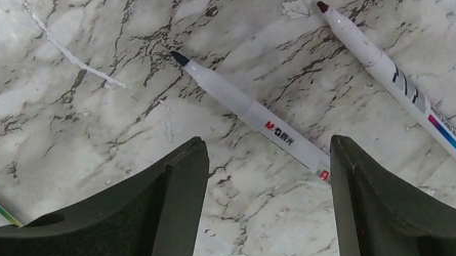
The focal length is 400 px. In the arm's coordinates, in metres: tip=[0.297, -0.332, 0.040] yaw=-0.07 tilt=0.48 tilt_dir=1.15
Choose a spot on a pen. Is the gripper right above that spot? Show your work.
Pen: at (373, 58)
Going straight down, the gripper lands at: (263, 126)
Error right in the image: about 0.043 m
Error up in the image: about 0.026 m
Image right, in the arm's axes = (cos(yaw), sin(yaw)) = (cos(-0.07), sin(-0.07)) = (0.998, -0.070)
Image up, in the arm's axes = (-sin(yaw), cos(yaw)) = (0.070, 0.998)
Move = error right * image right + error up * image up = 0.043 * (0.998, -0.070) + 0.026 * (0.070, 0.998) = (0.045, 0.023) m
Goal = tip + move = (0.297, -0.332) + (0.045, 0.023) = (0.342, -0.309) m
Length of the move = sqrt(0.045^2 + 0.023^2) = 0.051 m
Lined up (within 0.02 m)? 0.051 >= 0.02, so no
